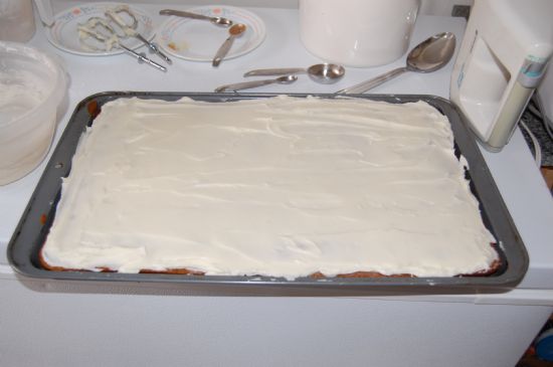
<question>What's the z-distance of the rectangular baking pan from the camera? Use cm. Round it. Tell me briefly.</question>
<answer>Close to 67 centimetres.</answer>
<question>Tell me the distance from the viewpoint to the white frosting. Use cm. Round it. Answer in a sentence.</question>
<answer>It's roughly 74 centimetres from the lens.</answer>
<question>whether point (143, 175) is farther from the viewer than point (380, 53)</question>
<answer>no</answer>
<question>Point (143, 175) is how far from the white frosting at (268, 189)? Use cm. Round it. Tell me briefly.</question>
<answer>roughly 13 centimetres</answer>
